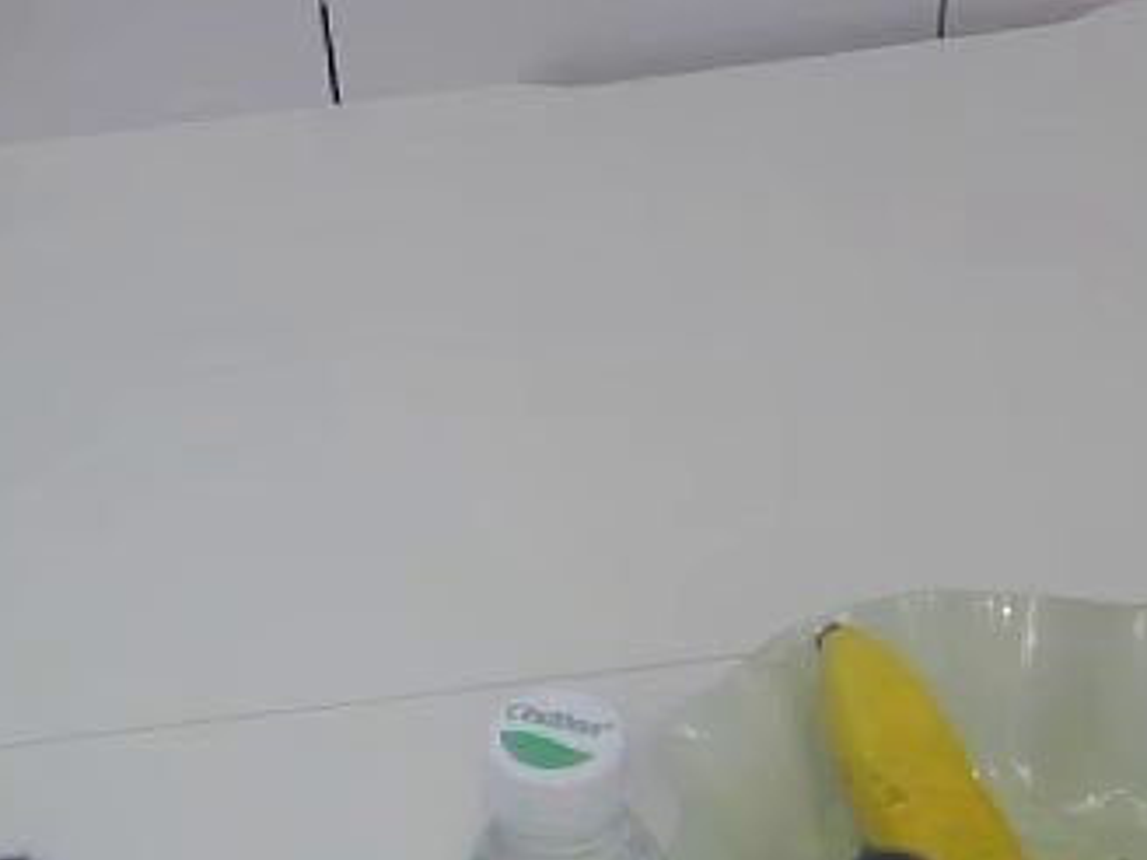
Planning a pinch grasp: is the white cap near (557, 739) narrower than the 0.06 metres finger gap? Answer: yep
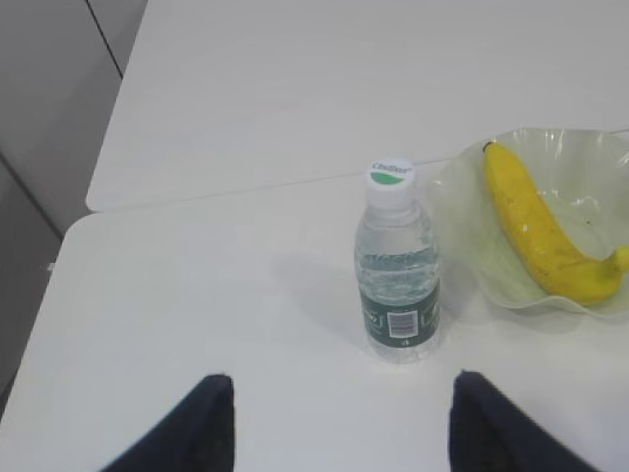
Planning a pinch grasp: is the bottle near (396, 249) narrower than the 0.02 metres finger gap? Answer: nope
